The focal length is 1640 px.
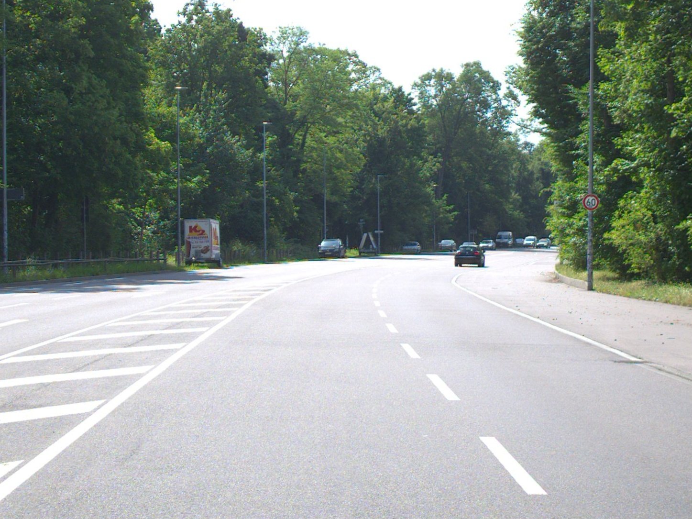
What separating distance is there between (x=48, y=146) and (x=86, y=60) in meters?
7.26

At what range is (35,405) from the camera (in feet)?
47.6

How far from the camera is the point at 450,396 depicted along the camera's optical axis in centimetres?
1631

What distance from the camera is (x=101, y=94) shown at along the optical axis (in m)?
67.8

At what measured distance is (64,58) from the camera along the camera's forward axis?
69.1 meters

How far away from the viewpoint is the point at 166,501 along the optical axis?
9527mm

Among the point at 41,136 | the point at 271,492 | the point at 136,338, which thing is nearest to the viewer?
the point at 271,492

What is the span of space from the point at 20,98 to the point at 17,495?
5598 cm

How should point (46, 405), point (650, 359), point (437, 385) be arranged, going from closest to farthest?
point (46, 405), point (437, 385), point (650, 359)

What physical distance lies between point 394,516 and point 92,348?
12864 mm

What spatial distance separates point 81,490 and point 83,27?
60.7 metres

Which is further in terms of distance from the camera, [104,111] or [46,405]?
[104,111]

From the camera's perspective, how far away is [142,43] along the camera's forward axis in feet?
248

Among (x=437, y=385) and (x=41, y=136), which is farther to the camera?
(x=41, y=136)

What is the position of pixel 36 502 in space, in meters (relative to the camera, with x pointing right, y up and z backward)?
(-1.76, -1.37, -9.28)

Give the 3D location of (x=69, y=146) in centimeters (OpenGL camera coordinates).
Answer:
(-1153, 467, -6802)

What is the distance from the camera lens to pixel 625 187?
6304cm

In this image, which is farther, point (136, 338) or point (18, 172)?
point (18, 172)

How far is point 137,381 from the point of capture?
17054 millimetres

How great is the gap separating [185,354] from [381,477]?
10.6 meters

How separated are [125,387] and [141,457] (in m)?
5.03

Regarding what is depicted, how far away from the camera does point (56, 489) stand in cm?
986

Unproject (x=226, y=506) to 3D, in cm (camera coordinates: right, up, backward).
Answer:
(-68, -140, -932)
